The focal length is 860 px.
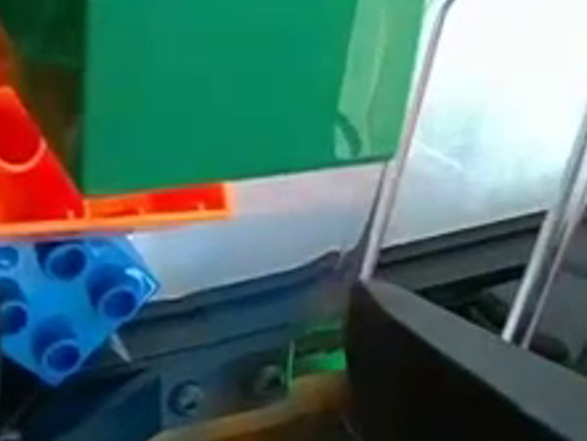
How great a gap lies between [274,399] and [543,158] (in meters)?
0.101

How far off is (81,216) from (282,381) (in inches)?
3.83

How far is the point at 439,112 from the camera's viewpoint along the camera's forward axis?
0.228 m

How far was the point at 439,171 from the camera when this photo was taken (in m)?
0.238

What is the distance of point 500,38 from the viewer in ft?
0.739

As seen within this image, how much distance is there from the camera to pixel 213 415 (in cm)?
20.4

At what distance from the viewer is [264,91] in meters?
0.071

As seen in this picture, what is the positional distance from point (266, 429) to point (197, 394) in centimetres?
4.7

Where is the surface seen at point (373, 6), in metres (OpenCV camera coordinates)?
(0.006, -0.017, 0.072)

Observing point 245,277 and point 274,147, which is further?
point 245,277

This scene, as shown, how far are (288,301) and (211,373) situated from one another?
3.1cm

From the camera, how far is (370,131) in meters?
0.077

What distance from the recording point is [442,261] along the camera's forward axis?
0.241m

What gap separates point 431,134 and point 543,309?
49 millimetres

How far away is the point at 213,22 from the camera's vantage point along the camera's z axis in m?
0.066

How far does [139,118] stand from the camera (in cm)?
6.7

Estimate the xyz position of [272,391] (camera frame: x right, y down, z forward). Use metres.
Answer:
(-0.006, 0.041, 0.213)

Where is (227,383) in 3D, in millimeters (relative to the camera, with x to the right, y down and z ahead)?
(-16, 38, 207)

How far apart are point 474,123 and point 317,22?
0.171 m
